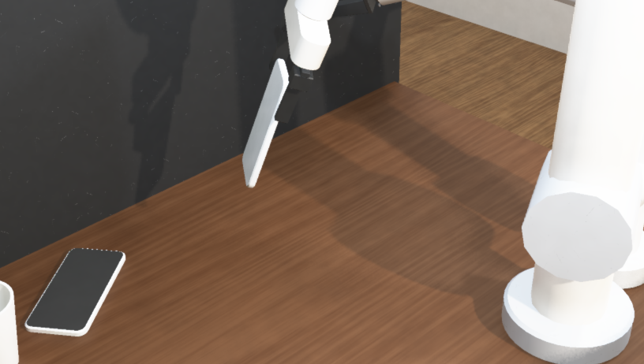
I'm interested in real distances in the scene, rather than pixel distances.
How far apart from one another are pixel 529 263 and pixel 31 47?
0.654m

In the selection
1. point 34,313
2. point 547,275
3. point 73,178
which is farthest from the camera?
point 73,178

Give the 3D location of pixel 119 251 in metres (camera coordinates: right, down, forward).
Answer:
(-0.257, 0.089, 1.201)

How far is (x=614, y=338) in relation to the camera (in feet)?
3.340

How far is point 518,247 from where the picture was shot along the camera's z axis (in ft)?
3.972

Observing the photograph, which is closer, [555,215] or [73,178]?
[555,215]

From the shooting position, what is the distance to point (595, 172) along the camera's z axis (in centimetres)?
92.5

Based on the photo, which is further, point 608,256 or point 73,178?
point 73,178

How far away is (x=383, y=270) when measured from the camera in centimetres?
117.4

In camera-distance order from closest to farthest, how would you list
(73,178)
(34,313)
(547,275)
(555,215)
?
(555,215)
(547,275)
(34,313)
(73,178)

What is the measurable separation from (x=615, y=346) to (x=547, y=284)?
0.100 meters

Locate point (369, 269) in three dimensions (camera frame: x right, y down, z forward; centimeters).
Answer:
(5.9, 10.8, 117.7)

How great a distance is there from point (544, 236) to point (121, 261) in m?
0.528

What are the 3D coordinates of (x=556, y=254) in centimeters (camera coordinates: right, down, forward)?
(23.9, 7.4, 96.9)

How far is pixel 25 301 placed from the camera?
44.67 inches

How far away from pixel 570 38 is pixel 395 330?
0.388 meters

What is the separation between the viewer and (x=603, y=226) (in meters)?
0.933

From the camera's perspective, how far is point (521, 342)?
104.6 cm

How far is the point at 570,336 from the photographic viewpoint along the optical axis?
3.342 ft

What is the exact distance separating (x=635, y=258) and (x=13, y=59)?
2.515 ft

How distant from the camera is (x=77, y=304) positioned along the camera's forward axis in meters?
1.116

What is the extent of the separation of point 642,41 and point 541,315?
34.1cm
